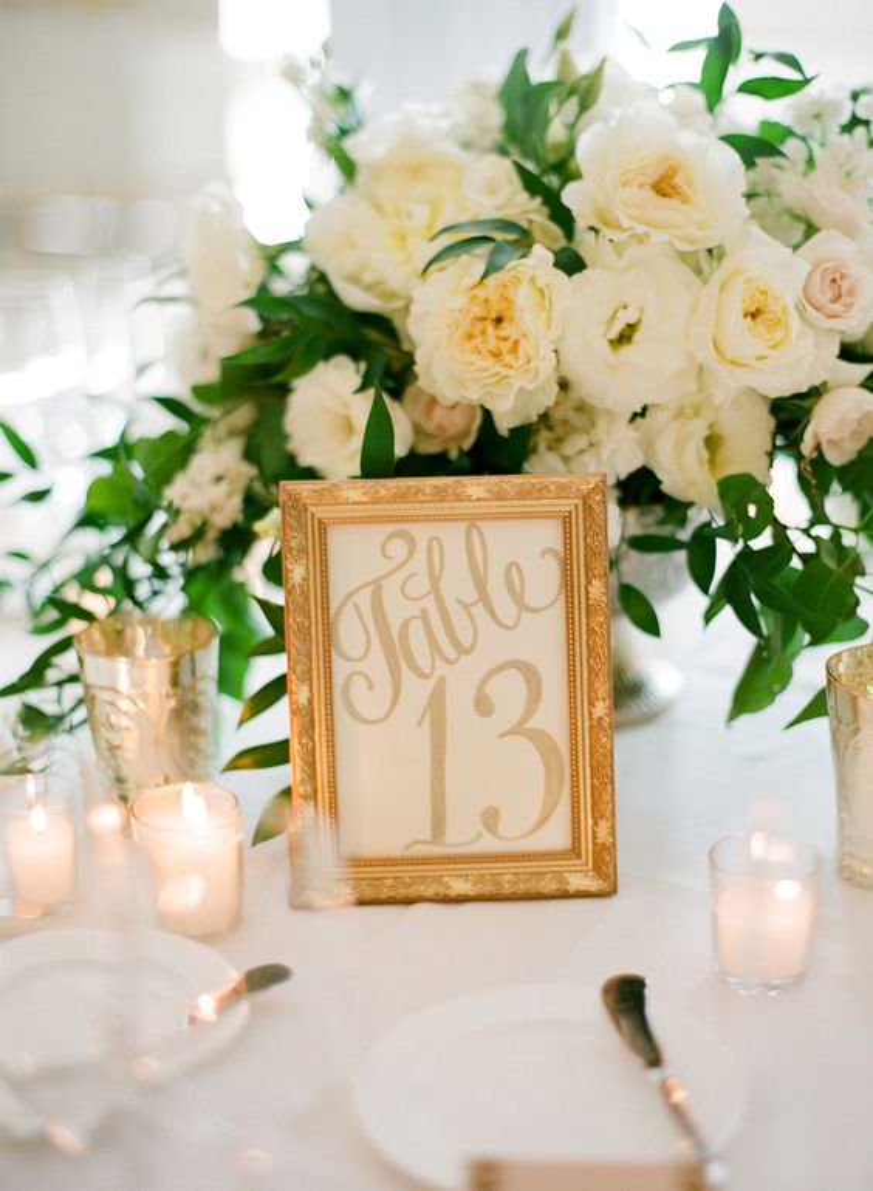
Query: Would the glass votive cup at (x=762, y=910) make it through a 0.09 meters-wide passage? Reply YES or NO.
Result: YES
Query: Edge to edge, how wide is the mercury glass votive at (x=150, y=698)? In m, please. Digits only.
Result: 0.067
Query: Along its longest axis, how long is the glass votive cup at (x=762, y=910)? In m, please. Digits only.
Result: 0.070
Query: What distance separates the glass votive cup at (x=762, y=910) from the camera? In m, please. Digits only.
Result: 0.915
